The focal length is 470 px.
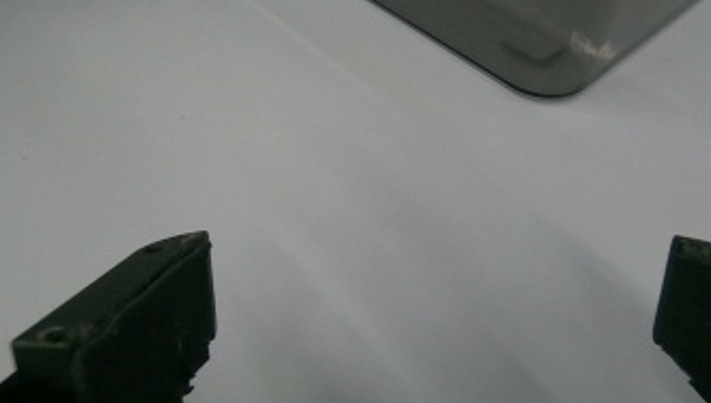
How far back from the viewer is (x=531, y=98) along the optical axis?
18.0 centimetres

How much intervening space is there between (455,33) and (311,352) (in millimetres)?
148

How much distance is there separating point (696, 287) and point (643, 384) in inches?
2.61

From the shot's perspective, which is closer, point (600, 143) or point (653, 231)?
point (653, 231)

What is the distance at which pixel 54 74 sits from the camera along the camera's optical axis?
0.207 metres

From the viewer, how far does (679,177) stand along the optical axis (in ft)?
0.504

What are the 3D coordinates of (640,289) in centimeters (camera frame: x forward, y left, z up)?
(13.1, -8.4, -2.6)

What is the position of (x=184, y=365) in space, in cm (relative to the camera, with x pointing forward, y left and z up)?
(7.9, 2.8, -2.7)

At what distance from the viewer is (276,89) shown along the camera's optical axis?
19.2 cm

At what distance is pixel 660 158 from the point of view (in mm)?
159

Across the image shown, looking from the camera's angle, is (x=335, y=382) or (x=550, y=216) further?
(x=550, y=216)

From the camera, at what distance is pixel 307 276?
14.2 cm

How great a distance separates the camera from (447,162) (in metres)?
0.164

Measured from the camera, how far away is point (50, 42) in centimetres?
22.1

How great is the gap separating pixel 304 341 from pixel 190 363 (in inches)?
2.07

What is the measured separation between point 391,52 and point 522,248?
0.341 feet

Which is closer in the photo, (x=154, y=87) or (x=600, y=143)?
(x=600, y=143)
